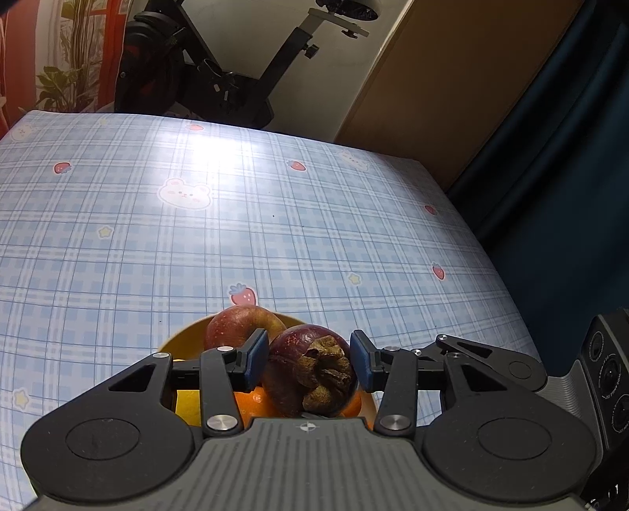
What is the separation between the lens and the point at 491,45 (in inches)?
15.81

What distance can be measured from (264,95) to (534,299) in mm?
999

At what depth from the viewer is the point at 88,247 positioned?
0.774ft

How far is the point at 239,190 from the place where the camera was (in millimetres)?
364

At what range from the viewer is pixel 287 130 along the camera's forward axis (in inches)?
52.17

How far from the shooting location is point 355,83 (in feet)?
3.61

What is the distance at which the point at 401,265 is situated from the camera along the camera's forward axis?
1.291ft

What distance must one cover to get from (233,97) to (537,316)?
43.01 inches

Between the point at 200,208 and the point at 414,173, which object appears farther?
the point at 414,173

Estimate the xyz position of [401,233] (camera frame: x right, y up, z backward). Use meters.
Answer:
(0.143, 0.051, -0.439)

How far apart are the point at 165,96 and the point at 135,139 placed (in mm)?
808

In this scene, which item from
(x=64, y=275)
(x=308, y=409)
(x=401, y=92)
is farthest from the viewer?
(x=401, y=92)

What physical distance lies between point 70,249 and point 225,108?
88.5 centimetres

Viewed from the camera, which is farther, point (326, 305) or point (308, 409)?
point (326, 305)

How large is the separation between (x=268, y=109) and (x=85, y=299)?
0.98 m

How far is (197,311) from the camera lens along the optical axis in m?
0.25

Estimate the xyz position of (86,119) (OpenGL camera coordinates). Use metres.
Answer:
(-0.372, 0.245, -0.338)

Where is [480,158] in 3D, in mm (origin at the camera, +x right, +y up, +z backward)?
(421, 263, -598)

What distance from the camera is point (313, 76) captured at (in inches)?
43.49

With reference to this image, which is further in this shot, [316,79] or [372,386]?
[316,79]

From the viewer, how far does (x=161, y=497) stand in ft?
0.11

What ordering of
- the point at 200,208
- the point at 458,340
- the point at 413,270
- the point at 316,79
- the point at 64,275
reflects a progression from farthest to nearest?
the point at 316,79 → the point at 413,270 → the point at 200,208 → the point at 64,275 → the point at 458,340

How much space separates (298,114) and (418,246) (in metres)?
1.10
